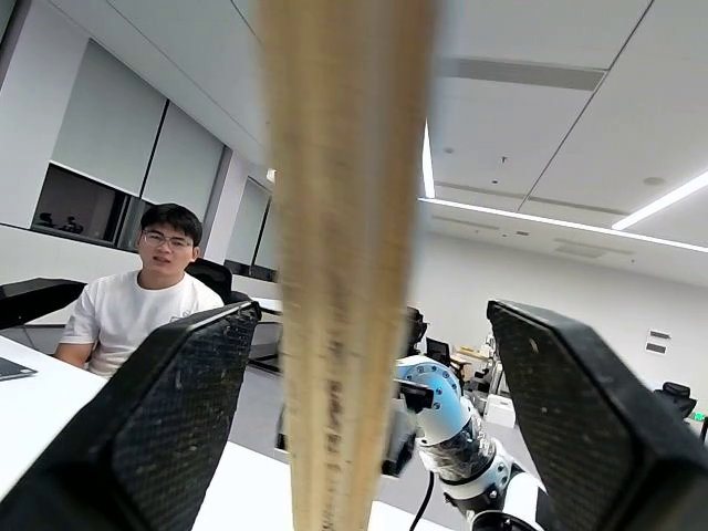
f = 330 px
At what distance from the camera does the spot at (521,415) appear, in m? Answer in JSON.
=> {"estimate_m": 0.081}
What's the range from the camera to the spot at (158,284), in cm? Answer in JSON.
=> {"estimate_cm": 120.7}
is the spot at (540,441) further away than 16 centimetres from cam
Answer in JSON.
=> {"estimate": false}
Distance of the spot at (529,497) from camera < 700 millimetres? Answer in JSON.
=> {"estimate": true}
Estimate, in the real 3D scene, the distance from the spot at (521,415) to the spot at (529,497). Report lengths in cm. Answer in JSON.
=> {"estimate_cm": 31.8}
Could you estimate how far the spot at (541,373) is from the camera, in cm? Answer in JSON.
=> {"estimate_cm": 7.0}
